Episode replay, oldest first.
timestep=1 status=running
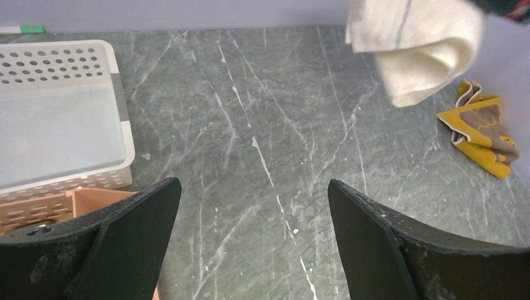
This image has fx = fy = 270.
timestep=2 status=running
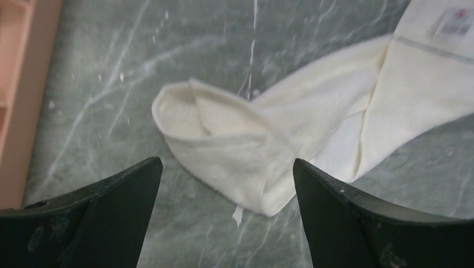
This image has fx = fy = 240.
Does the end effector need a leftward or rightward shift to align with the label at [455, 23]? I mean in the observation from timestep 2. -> right
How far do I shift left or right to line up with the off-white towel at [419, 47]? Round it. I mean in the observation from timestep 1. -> right by 19 cm
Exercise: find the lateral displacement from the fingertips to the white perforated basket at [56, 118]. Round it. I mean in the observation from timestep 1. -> left by 31 cm
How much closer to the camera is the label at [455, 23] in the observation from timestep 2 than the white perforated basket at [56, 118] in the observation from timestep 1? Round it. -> 12 cm
